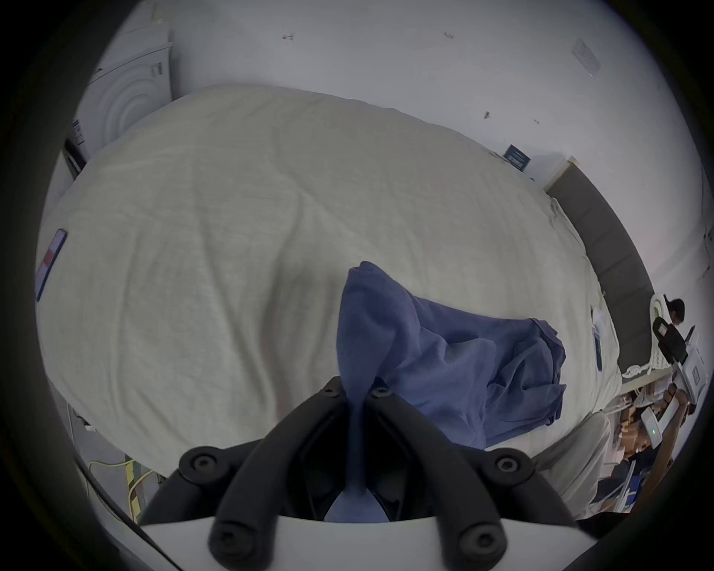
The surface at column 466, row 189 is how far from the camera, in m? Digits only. 0.448
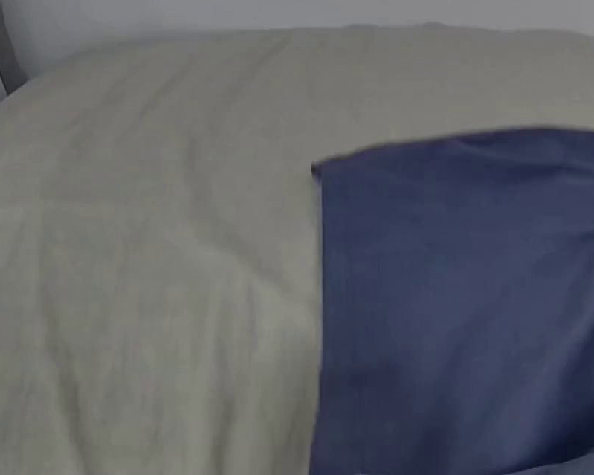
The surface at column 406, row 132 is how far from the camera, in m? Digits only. 0.423
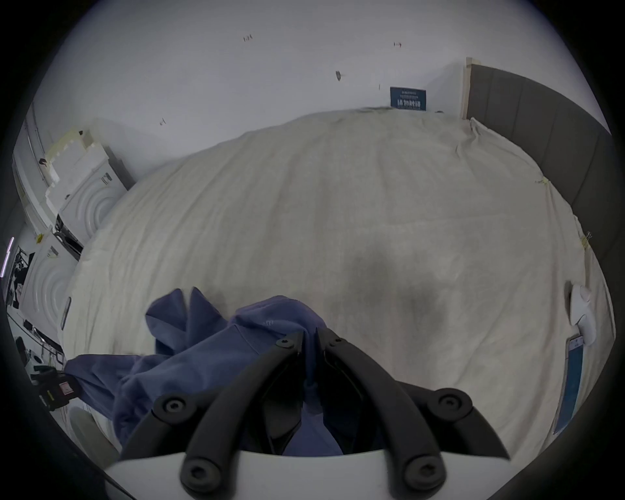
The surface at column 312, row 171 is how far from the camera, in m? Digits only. 0.333
